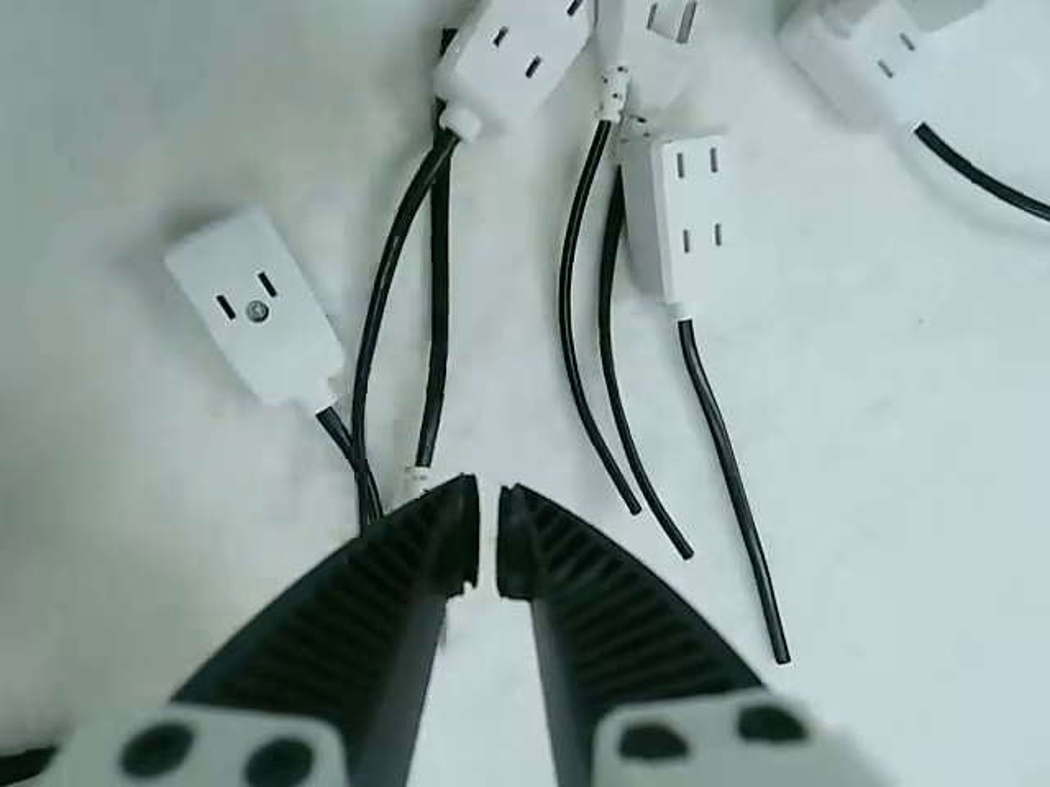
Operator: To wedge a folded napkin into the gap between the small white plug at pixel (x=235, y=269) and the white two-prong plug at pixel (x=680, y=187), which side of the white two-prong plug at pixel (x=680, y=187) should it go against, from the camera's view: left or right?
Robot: left
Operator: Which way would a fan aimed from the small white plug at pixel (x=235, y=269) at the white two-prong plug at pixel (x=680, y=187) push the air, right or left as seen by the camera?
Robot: right
